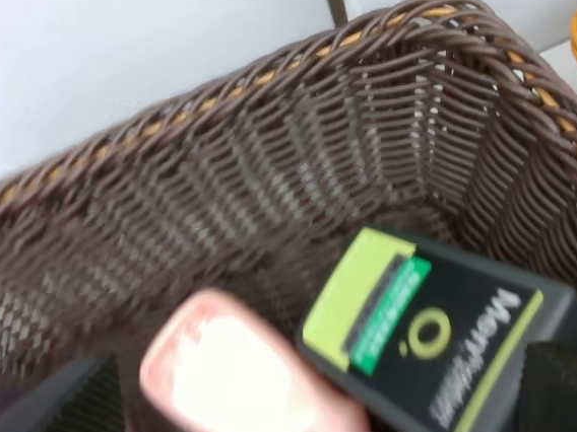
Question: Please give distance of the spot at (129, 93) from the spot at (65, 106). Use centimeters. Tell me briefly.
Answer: The distance from the spot at (129, 93) to the spot at (65, 106) is 4.2 cm.

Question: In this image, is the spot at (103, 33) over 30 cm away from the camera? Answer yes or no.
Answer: Yes.

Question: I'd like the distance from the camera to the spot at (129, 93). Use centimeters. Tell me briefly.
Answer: From the lens, the spot at (129, 93) is about 42.4 cm away.

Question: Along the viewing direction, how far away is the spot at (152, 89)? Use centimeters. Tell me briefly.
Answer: The spot at (152, 89) has a depth from the camera of 43.0 cm.

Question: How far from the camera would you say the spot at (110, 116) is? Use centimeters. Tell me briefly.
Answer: The z-distance from the camera to the spot at (110, 116) is 43.1 cm.

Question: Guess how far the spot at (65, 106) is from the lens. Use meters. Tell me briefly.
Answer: The distance from the camera to the spot at (65, 106) is 0.415 m.

